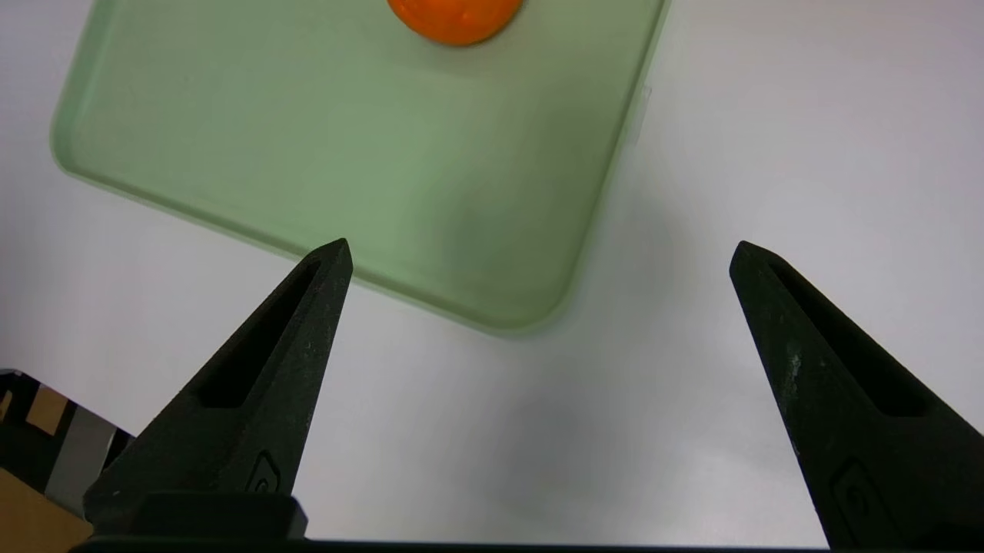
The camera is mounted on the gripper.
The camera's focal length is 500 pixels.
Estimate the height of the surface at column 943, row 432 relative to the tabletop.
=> 0.163 meters
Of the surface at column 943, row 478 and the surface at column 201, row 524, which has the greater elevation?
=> The surface at column 201, row 524
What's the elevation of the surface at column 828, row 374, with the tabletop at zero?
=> 0.154 meters
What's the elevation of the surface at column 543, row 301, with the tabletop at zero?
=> 0.000 meters
